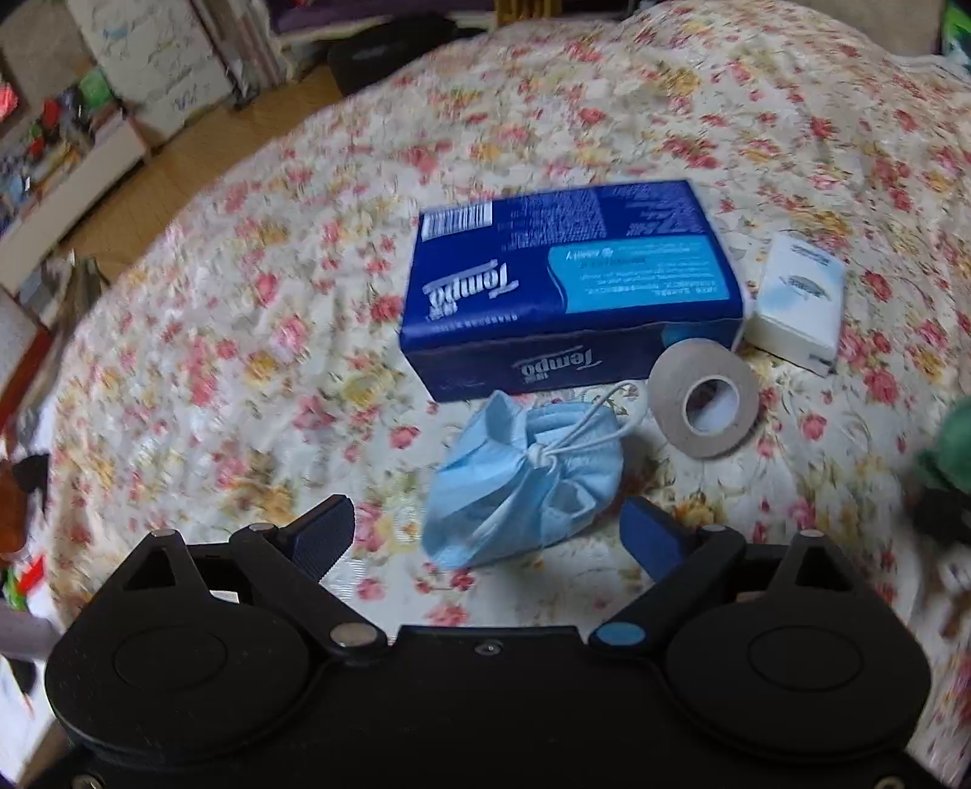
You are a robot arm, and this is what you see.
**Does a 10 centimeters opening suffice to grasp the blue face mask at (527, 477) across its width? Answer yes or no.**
yes

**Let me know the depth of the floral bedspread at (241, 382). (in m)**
It's 0.260 meters away.

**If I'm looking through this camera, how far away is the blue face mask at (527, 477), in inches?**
6.0 inches or so.

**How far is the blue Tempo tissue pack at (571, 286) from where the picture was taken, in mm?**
The depth is 182 millimeters.

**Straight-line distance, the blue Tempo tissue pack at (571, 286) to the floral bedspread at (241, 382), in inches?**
My estimate is 8.3 inches.

